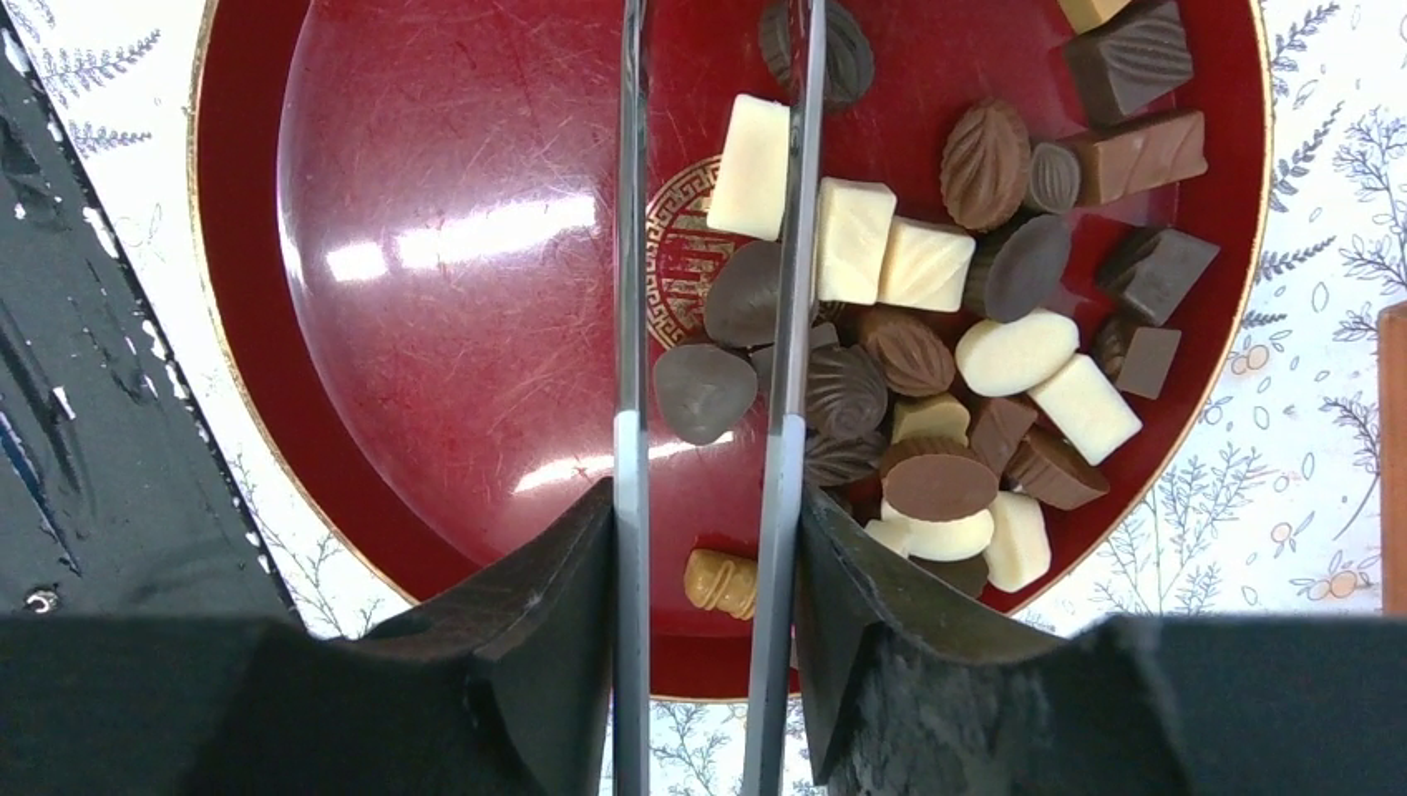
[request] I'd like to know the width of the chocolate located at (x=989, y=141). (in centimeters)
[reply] 2.3 cm
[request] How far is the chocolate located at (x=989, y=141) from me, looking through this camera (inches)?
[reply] 7.7 in
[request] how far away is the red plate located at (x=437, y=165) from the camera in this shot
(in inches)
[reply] 8.3 in
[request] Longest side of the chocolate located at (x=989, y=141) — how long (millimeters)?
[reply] 35 mm
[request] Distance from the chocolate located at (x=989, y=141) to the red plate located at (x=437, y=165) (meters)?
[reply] 0.157 m
